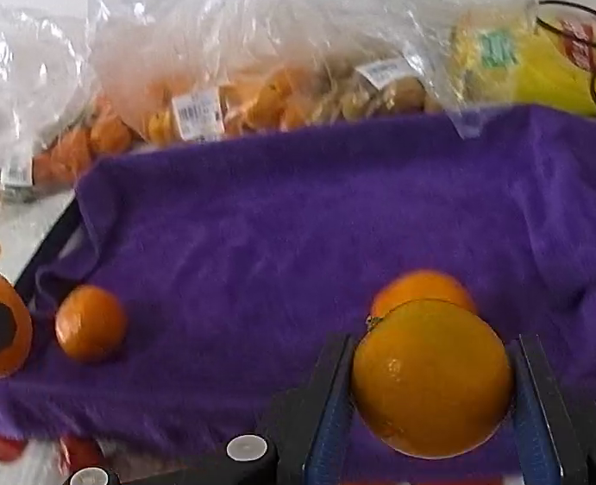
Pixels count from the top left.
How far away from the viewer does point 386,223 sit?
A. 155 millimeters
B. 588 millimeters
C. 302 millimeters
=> C.
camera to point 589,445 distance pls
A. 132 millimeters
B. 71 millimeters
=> B.
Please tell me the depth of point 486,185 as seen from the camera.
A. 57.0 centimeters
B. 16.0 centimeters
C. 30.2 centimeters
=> C.
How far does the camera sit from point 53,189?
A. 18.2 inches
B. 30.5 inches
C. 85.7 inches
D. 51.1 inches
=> A.
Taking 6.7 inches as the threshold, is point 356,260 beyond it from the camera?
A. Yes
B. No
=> A.
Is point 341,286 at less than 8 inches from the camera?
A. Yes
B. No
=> B.
